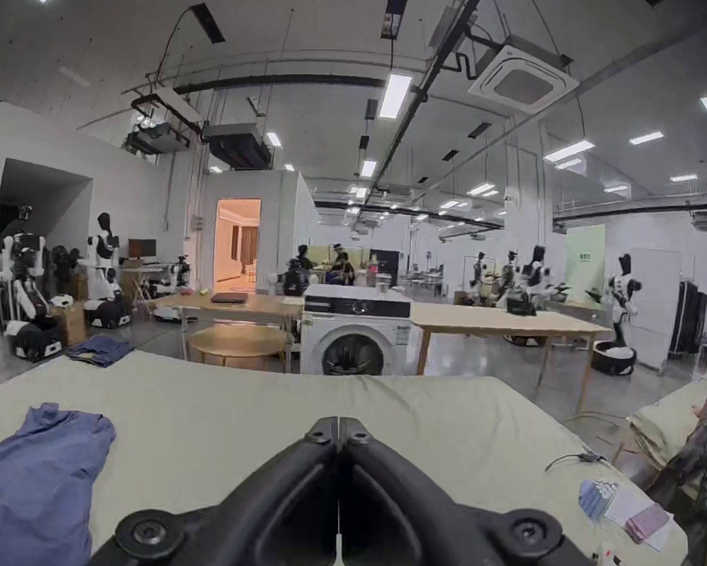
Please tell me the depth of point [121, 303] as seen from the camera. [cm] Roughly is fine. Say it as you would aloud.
Two hundred seventy-nine centimetres
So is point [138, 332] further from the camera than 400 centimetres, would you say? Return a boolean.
False
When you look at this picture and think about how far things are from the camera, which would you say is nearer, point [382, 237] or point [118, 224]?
Point [118, 224]
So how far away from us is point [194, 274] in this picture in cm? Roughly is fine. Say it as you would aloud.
Five hundred eighty centimetres
